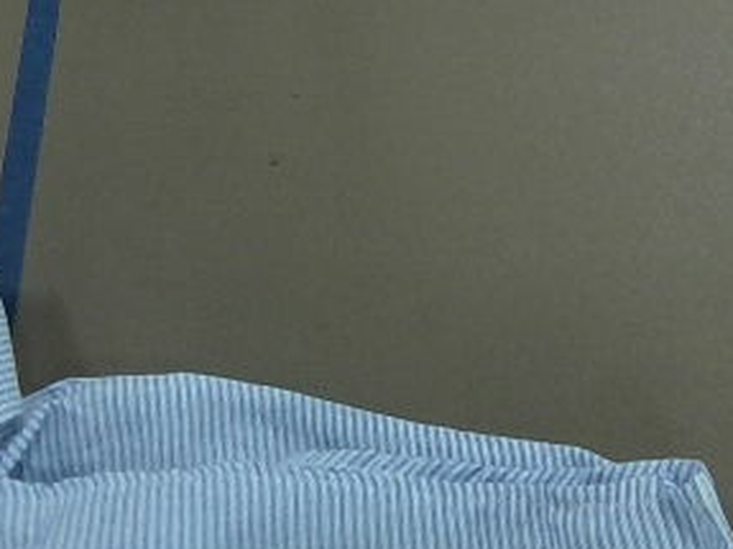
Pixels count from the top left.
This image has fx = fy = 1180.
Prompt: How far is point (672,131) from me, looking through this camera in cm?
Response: 31.8 cm

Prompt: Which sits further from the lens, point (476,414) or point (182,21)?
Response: Point (182,21)

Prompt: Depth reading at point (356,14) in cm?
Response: 34.7 cm

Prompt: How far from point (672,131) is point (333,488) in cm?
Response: 13.2 cm

